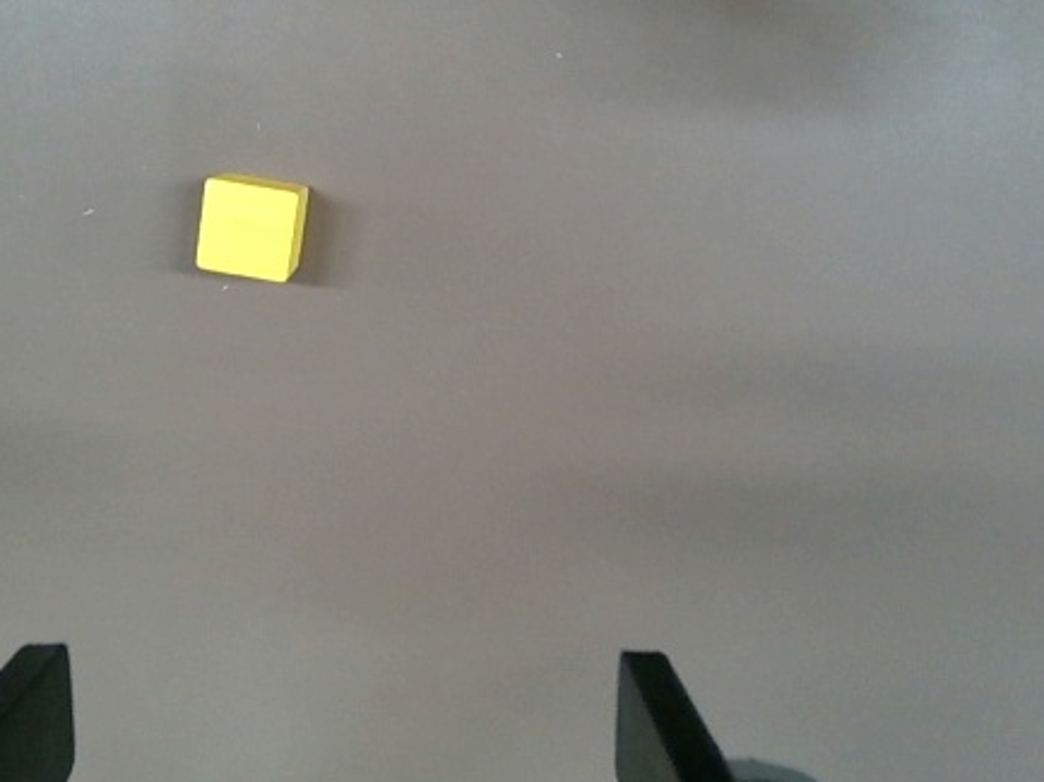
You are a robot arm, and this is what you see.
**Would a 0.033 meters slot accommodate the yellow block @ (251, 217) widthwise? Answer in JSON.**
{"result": false}

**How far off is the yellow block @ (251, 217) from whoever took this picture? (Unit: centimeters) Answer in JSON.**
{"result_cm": 49.4}

